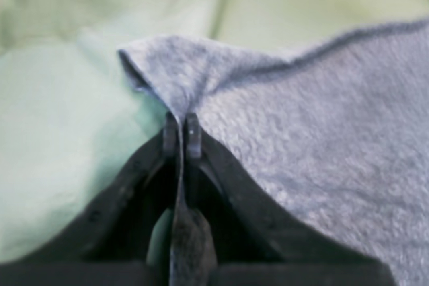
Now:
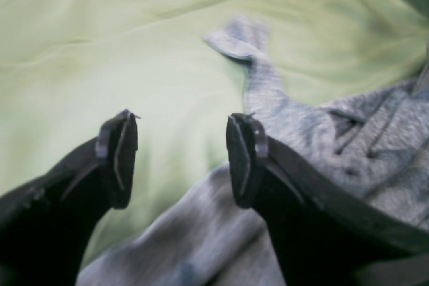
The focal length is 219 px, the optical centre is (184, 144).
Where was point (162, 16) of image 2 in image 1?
out of view
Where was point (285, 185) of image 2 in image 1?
on the gripper
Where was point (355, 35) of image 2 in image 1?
out of view
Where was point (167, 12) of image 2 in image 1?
out of view
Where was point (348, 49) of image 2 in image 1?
out of view
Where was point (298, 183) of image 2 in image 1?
on the gripper
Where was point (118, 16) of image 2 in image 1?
out of view
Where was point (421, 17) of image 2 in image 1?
out of view
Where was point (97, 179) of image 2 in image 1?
on the gripper
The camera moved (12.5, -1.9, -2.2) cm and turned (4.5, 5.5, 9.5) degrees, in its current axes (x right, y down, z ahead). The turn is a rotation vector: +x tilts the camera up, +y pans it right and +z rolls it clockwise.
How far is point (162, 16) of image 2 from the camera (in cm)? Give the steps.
Match in image 1: out of view, so can't triangulate
Depth ≈ 30.3 cm
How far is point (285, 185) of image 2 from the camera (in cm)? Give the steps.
Match in image 1: it moves with the camera, so can't triangulate
Depth ≈ 6.6 cm
